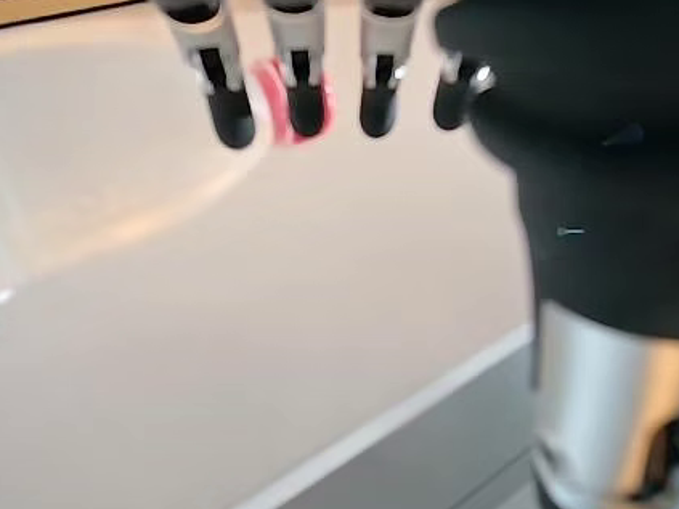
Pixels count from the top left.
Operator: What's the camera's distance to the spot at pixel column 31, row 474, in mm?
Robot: That's 174 mm.
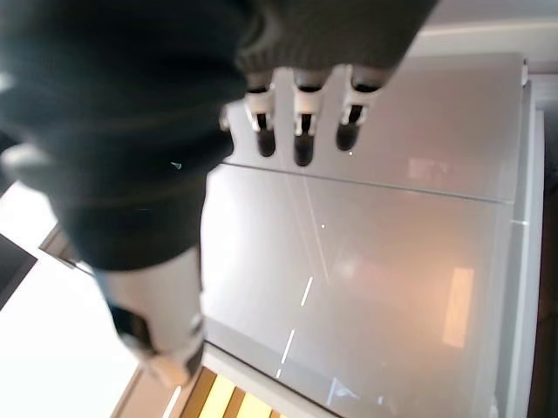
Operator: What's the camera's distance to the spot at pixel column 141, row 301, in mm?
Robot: That's 75 mm.
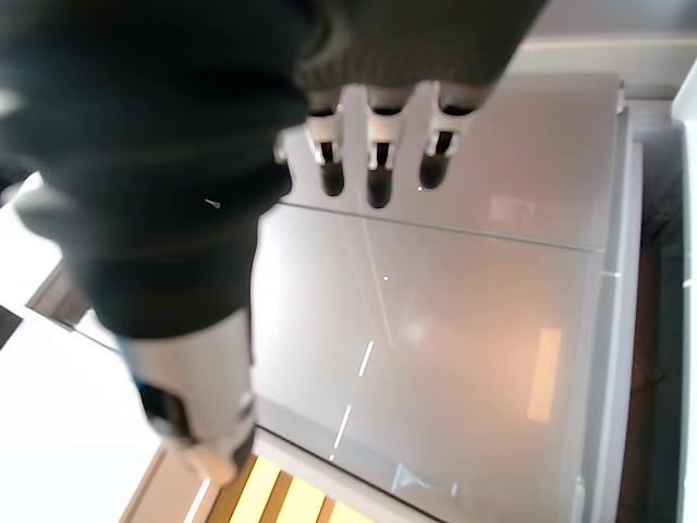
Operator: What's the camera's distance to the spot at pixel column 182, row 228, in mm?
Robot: That's 56 mm.
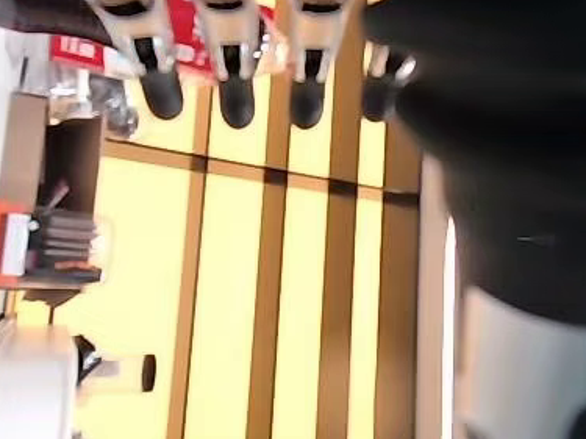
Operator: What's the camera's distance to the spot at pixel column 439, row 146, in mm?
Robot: That's 72 mm.
